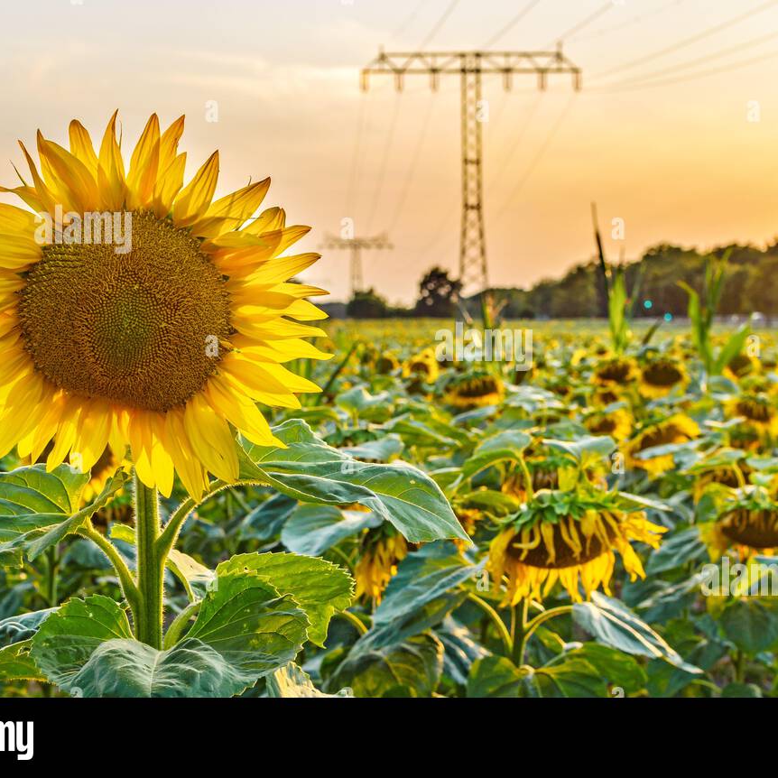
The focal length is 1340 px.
Verify: width of the sunflower stem at (x=148, y=565) > 4 cm?
Answer:
No
What depth does the camera see the sunflower stem at (x=148, y=565) at?
Answer:
Around 101.5 cm
